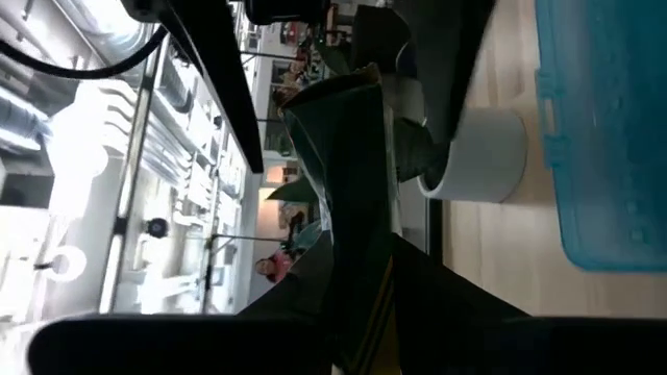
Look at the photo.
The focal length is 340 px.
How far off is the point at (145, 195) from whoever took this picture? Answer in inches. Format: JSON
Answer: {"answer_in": 132.8}
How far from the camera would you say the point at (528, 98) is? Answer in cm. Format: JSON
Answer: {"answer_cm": 32.4}
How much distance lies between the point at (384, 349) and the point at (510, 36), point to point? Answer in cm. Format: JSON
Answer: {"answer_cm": 39.1}
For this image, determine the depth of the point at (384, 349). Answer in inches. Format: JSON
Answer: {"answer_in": 3.2}
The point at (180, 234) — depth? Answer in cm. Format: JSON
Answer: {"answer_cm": 390.5}
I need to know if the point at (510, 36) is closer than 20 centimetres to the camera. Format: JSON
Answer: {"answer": false}
